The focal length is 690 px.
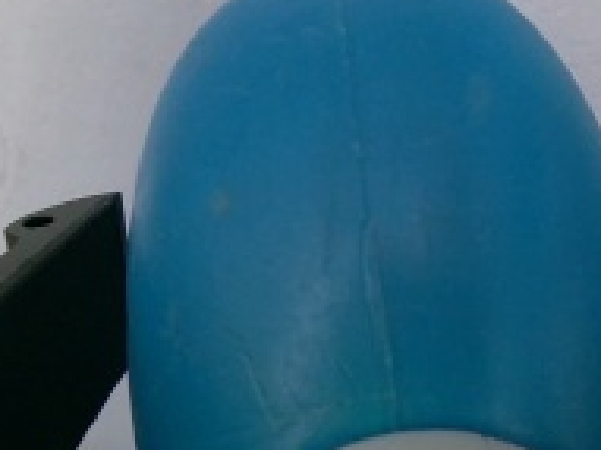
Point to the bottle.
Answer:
(385, 221)

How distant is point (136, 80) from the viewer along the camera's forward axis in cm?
21.6

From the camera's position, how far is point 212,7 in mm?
207

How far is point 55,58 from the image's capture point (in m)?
0.217

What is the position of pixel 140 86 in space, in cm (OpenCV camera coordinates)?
(-4.8, -4.3, 21.7)

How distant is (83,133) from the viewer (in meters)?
0.223

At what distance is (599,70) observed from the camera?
7.92 inches

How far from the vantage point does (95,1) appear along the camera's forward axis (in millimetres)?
210

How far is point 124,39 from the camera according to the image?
21.3 cm

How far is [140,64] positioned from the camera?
21.5cm

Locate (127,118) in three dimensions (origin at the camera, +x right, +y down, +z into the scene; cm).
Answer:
(-5.3, -3.3, 22.0)
